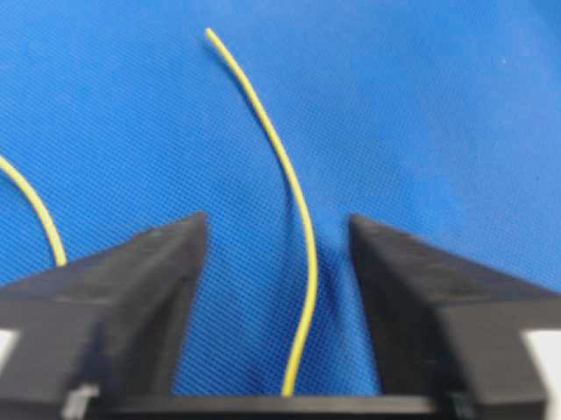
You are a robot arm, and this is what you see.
**Depth of point (216,80) from the viewer? Round it. Say it as you would aloud.**
nineteen centimetres

**Need depth of point (397,47) from the camera. Round it. Say it as you would aloud.**
twenty-one centimetres

**whats closer to the camera point (244,325) or point (514,153)**
point (244,325)

**If I drew a straight line from point (39,206) to point (244,325), how long would it be? Round it. Say it as you would aloud.**
seven centimetres

**Find the distance between point (39,206) and the camera. Round it. Say it as you would aloud.**
sixteen centimetres

**Tell me if point (329,214) is beyond 40 centimetres from the camera. Reply YES or NO.**
NO

**the depth at point (76,115)? Round it. Say it as you would aloud.**
eighteen centimetres

